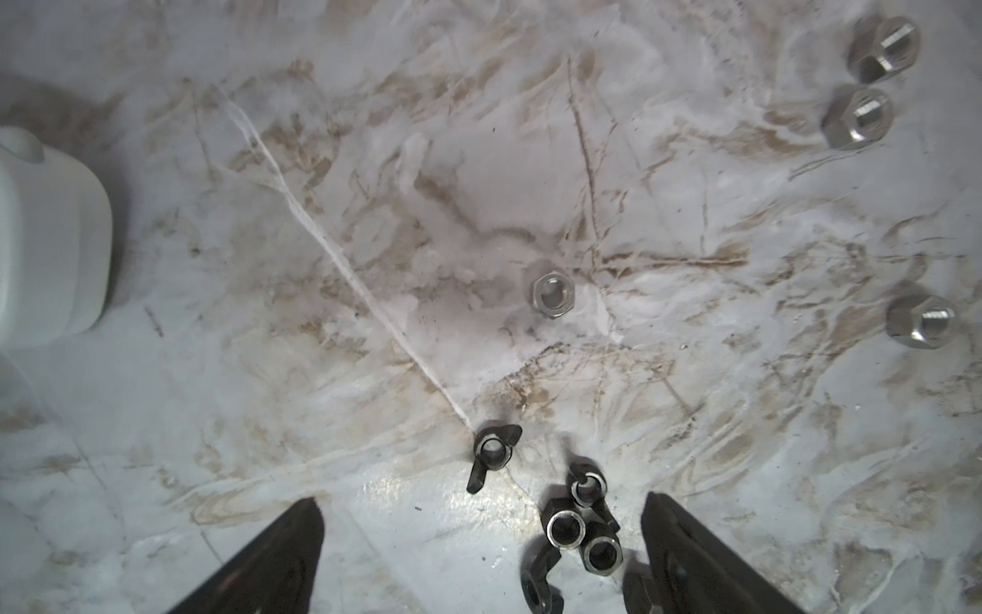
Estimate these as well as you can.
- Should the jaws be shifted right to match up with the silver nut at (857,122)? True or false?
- true
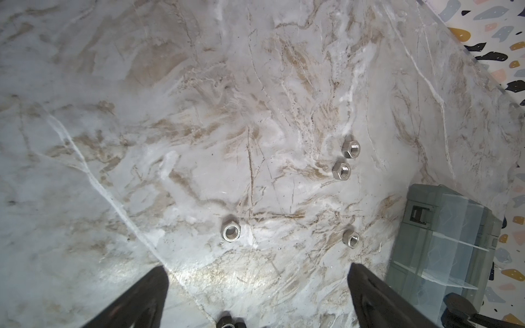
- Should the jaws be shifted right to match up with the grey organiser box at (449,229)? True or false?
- true
